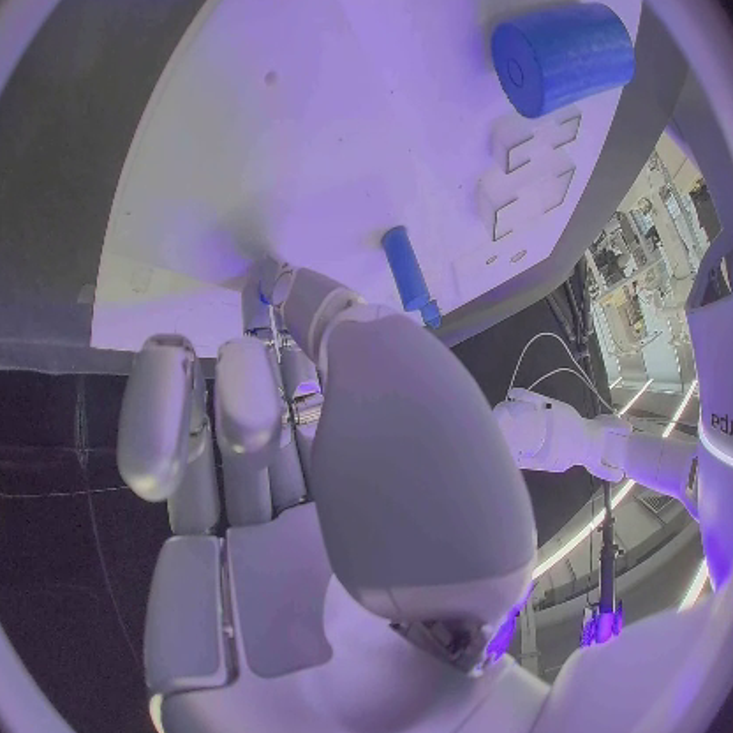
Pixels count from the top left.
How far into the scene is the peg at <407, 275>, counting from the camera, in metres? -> 0.123 metres.
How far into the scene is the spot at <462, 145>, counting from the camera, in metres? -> 0.099 metres.
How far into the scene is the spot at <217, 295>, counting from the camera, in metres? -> 0.139 metres.
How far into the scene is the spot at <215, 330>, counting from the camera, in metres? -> 0.173 metres.
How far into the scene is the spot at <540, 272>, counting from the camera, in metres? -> 0.357 metres.
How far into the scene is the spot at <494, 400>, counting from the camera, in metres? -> 0.714 metres.
